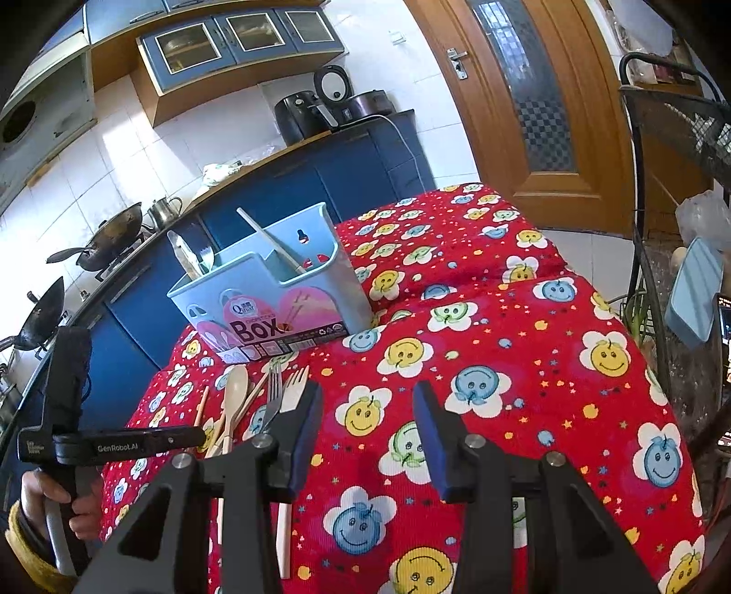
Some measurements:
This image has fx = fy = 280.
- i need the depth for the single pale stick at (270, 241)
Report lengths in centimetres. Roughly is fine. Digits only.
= 26
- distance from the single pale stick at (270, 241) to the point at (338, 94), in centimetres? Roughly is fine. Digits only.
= 157
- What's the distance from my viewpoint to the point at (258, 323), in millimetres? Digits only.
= 249
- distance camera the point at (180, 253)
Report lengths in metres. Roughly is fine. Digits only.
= 0.28
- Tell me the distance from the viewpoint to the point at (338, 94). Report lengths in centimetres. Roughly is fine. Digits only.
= 125
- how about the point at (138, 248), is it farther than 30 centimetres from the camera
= yep
